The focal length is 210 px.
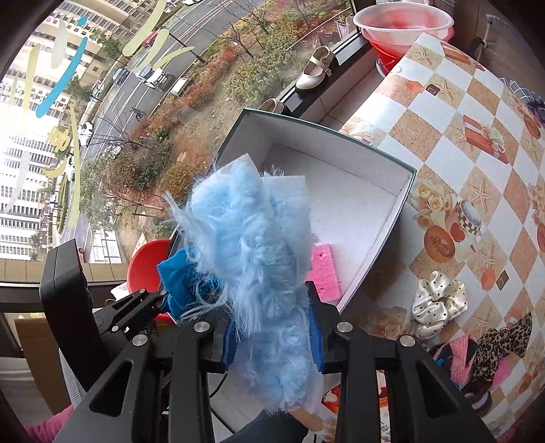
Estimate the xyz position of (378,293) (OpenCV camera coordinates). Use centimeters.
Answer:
(13.2, 7.8, 23.8)

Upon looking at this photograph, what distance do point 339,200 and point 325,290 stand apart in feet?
0.38

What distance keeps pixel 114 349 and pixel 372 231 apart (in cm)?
30.9

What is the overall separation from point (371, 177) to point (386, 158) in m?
0.07

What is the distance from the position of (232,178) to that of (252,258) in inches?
1.42

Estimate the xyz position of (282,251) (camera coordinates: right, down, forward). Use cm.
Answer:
(0.3, 0.8, 8.7)

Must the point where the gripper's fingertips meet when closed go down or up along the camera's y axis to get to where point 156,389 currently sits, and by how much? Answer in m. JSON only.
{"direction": "down", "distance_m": 0.017}

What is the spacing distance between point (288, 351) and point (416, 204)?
0.24 m

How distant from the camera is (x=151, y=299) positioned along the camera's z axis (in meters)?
0.17

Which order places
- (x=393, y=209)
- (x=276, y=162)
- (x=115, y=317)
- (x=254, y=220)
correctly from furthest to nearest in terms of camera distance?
(x=276, y=162)
(x=393, y=209)
(x=115, y=317)
(x=254, y=220)

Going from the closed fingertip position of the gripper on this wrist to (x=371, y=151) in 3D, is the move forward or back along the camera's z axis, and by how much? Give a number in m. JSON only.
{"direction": "forward", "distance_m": 0.038}

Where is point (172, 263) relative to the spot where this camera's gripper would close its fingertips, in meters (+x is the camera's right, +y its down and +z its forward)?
(-0.082, -0.012, 0.021)

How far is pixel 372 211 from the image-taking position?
24.6 centimetres

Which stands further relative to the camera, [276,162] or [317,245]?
[276,162]

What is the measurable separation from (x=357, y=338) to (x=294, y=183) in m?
0.07

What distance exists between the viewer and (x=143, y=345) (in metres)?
0.06

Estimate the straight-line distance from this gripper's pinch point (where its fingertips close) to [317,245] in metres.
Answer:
0.15

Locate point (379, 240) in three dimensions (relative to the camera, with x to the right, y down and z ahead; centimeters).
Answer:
(10.2, 0.8, 18.7)

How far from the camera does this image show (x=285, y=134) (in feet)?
0.81

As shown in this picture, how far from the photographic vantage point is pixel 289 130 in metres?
0.23

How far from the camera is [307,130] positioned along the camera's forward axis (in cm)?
20.3

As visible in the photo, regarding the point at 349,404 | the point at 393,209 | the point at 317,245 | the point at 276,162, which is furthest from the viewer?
the point at 276,162

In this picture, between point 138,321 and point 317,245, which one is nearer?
point 138,321

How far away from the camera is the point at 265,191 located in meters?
0.09

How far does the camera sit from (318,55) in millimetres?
576

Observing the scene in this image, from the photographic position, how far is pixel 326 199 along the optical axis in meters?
0.27
